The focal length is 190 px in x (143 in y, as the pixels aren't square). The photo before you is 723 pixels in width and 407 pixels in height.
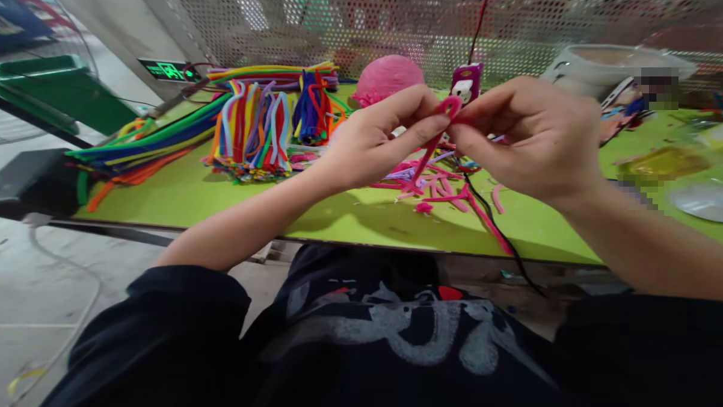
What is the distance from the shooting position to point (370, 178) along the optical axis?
156 millimetres

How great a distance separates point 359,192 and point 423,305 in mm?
212

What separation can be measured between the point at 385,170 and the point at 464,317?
218 millimetres

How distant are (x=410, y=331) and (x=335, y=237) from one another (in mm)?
150

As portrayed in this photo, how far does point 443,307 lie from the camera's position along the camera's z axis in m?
0.201

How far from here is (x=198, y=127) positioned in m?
0.350

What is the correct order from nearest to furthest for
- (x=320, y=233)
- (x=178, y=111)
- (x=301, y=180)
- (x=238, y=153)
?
(x=301, y=180), (x=320, y=233), (x=238, y=153), (x=178, y=111)

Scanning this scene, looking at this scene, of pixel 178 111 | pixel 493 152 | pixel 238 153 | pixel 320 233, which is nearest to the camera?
pixel 493 152

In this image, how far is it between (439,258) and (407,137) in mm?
486

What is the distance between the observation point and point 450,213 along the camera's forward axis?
28.2 centimetres

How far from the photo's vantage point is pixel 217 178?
0.319m

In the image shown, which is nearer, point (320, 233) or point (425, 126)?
point (425, 126)

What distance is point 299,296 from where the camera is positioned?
28.2cm

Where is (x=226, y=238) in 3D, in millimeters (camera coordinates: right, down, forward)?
(-127, 44, 178)

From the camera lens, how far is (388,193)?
30.3cm

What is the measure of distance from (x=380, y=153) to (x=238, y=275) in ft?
3.470

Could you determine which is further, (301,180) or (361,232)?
(361,232)

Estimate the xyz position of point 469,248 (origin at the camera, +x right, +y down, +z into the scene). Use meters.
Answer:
(0.144, 0.079, 0.246)

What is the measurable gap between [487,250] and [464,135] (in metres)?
0.202

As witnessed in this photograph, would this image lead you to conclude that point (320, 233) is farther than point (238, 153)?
No

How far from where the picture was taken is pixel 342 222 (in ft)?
0.863

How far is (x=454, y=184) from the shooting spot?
1.046 feet

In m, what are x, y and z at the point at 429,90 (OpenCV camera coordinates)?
(0.047, -0.103, 0.133)
